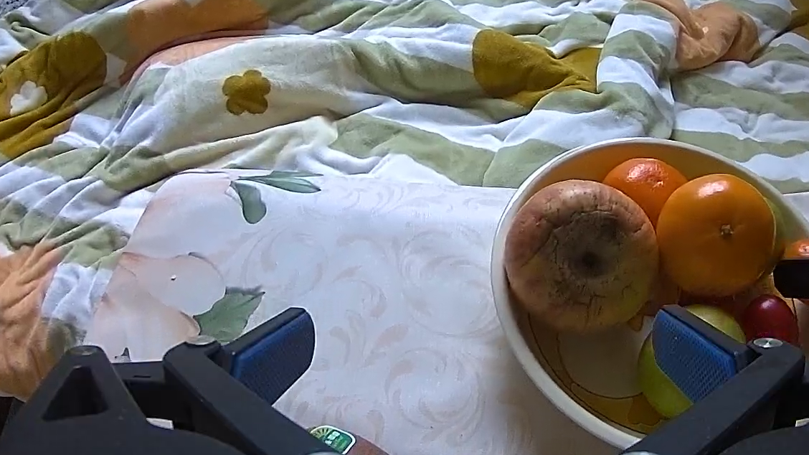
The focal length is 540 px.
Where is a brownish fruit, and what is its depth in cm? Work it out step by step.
Position in the image: (579, 258)
Edges: (504, 255), (657, 255)
Apparent size = 657 - 504 = 153 px
Physical size ≈ 6.8 cm
Depth = focal length * physical size / apparent size = 540 * 6.8 / 153 = 24.0 cm
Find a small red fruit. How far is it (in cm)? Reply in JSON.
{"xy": [767, 316], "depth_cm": 24.2}
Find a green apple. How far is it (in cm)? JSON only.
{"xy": [659, 397], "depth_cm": 21.4}
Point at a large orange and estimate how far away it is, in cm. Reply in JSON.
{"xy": [715, 225], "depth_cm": 21.7}
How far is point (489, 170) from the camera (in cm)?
56.5
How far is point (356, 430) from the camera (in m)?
0.224
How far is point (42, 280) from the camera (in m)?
0.458
